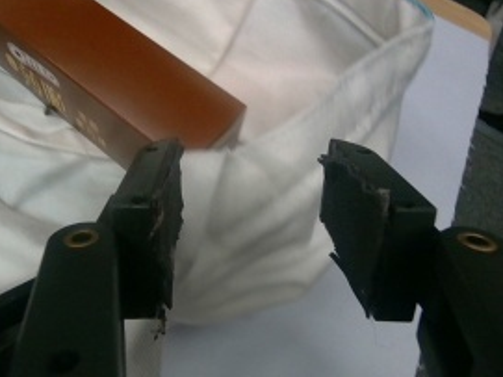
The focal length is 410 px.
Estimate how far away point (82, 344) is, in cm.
4.9
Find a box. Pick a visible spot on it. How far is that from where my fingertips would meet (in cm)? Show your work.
Where the fingertips would meet: pixel (244, 177), depth ≈ 11.2 cm
Box: pixel (116, 84), depth ≈ 19.8 cm
Forward = object depth - fingertip depth = 19.8 - 11.2 = 8.6 cm
Right of the fingertips ≈ -5.6 cm
Down from the fingertips ≈ -4.1 cm
Distance = √(forward² + right² + down²) = √(8.6² + (-5.6)² + (-4.1)²) = 11.1 cm
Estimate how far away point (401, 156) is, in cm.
29.8
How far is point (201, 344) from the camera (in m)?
0.21
